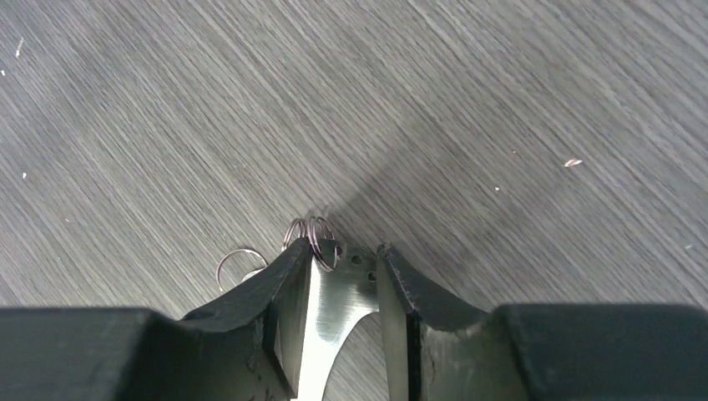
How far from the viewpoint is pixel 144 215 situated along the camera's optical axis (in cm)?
17.8

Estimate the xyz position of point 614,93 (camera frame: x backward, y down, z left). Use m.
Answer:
(-0.129, -0.040, -0.096)

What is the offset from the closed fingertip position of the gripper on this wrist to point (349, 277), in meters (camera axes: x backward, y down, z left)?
(-0.003, 0.013, -0.003)

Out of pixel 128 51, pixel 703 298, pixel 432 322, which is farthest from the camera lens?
pixel 128 51

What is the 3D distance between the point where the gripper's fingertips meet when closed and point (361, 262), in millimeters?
10

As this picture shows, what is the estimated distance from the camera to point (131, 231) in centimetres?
18.1

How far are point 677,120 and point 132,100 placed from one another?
0.748 ft

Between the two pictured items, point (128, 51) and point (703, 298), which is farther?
point (128, 51)

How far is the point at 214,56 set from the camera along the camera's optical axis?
16.3cm

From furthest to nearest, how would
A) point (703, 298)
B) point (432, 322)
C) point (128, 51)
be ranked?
point (128, 51), point (703, 298), point (432, 322)

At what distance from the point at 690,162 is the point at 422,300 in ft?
0.385

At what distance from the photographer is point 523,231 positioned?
0.459 ft

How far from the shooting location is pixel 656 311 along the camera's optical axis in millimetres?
35

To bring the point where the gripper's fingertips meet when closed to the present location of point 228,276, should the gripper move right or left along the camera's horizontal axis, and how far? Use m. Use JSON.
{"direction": "left", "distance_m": 0.054}

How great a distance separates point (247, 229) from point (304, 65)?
7.7cm

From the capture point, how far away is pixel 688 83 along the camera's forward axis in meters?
0.124

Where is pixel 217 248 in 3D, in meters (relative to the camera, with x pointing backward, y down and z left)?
(-0.171, 0.021, 0.063)

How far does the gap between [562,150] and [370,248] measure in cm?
8.3

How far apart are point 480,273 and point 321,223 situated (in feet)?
0.226

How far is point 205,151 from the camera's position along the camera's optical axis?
0.551 feet

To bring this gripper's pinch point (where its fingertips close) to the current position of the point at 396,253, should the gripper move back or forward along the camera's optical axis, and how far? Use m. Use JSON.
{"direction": "back", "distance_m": 0.025}

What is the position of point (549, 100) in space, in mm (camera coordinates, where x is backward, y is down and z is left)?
(-134, -39, -75)

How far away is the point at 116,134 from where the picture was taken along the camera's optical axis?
178 millimetres

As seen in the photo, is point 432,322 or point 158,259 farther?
point 158,259

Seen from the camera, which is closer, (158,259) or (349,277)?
(349,277)

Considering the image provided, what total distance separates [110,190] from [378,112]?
0.462 feet

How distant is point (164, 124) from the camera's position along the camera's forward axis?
172 mm
